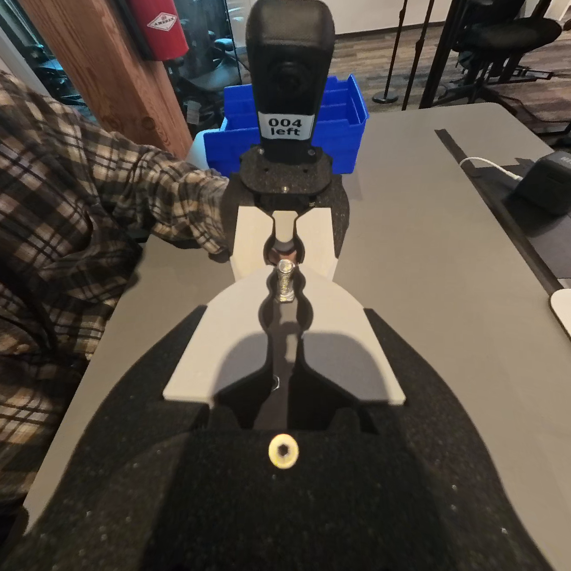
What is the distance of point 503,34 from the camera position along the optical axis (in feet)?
5.079

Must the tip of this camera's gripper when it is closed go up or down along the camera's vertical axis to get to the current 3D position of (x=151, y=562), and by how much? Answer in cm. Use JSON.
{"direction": "down", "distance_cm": 5.1}

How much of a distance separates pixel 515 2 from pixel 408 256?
2.731 m

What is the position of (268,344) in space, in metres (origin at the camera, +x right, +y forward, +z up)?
(-0.005, 0.078, -0.019)

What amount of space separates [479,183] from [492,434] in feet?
1.337

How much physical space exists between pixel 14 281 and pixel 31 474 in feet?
0.657

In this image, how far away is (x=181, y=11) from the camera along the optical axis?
1949 mm

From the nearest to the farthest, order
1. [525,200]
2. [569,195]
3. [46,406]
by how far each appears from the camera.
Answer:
[46,406], [569,195], [525,200]

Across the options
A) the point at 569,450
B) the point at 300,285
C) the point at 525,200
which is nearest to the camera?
the point at 300,285

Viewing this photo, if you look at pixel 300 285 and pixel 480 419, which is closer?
pixel 300 285

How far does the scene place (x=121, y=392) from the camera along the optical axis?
0.064 metres

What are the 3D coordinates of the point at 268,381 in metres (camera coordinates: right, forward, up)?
(-0.005, 0.075, -0.030)

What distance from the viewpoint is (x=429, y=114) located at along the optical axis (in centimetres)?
58.2

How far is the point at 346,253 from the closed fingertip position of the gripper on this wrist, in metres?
0.244

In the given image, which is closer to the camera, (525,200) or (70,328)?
(70,328)

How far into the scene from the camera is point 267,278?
112mm

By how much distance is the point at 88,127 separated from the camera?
33.8 centimetres

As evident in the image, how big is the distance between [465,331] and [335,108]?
539mm

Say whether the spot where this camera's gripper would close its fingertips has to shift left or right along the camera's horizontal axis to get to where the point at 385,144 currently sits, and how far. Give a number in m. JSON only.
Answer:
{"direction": "right", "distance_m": 0.218}

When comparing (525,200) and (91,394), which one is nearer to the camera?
(91,394)

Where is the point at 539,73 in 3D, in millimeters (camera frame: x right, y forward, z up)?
(2436, 2302, 2039)

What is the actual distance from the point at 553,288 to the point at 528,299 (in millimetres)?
39

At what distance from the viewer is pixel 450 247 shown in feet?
1.157

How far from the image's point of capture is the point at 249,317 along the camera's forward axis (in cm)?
8.9

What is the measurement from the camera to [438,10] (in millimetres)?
3401

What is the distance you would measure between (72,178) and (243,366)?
41.0cm

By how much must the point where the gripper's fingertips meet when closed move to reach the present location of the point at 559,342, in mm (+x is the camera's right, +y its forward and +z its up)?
(303, 122, -72)
